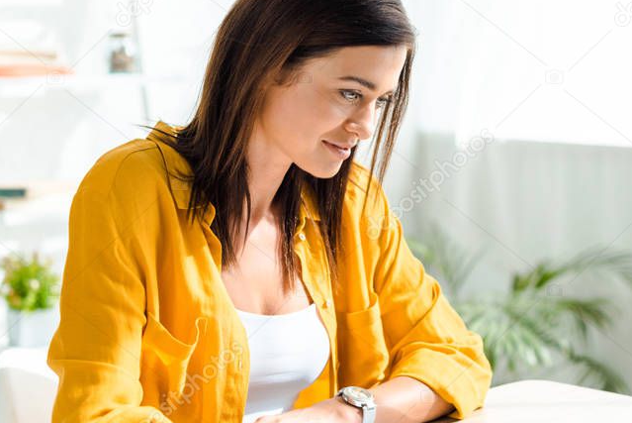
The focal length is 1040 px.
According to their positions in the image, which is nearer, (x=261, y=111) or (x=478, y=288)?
(x=261, y=111)

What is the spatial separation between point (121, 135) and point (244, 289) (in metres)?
1.67

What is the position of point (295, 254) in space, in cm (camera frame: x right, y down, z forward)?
(-3, 7, 172)

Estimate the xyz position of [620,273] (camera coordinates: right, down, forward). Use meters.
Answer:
(0.91, 0.19, 3.07)

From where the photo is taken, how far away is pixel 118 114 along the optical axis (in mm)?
3193

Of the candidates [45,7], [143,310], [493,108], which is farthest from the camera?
[493,108]

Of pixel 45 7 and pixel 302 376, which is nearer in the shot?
pixel 302 376

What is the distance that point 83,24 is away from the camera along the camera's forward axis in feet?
10.1

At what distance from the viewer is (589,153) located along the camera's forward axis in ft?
10.5

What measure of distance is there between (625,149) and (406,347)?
64.1 inches

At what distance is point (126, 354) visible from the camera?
136 centimetres

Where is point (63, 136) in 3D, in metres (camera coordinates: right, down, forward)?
(-0.73, -0.22, 3.08)

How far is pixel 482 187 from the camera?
3.63m

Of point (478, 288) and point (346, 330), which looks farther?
point (478, 288)

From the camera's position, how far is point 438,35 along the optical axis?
3719 millimetres

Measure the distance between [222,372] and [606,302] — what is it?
6.32 feet

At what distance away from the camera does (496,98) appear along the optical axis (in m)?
3.52

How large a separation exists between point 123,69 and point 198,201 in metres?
1.60

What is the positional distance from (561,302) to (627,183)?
0.41m

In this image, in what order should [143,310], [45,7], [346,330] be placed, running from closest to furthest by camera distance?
[143,310], [346,330], [45,7]

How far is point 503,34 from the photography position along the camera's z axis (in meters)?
3.46

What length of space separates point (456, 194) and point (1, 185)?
5.25 ft

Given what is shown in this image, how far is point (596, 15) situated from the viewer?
313 centimetres
